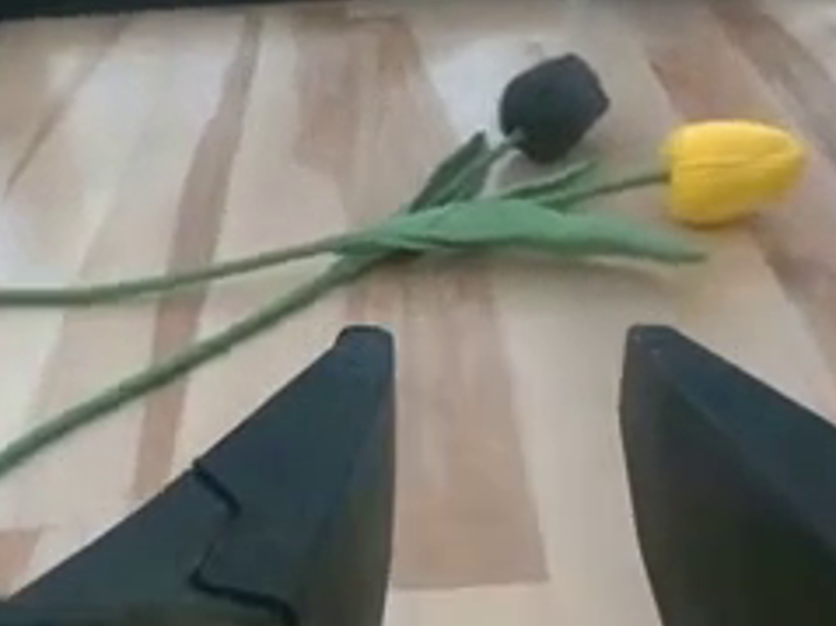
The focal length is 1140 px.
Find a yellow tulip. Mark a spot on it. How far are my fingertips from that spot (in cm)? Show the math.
Where the fingertips would meet: at (512, 365), depth ~ 10.9 cm
Yellow tulip: at (729, 155), depth ~ 36.6 cm
Ahead = object depth - fingertip depth = 36.6 - 10.9 = 25.7 cm
Right of the fingertips ~ 9.5 cm
Down from the fingertips ~ -2.4 cm
Distance = sqrt(ahead**2 + right**2 + down**2) = sqrt(25.7**2 + 9.5**2 + (-2.4)**2) = 27.5 cm
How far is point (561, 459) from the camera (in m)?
0.284
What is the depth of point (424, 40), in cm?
54.5
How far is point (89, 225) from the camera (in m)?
0.401
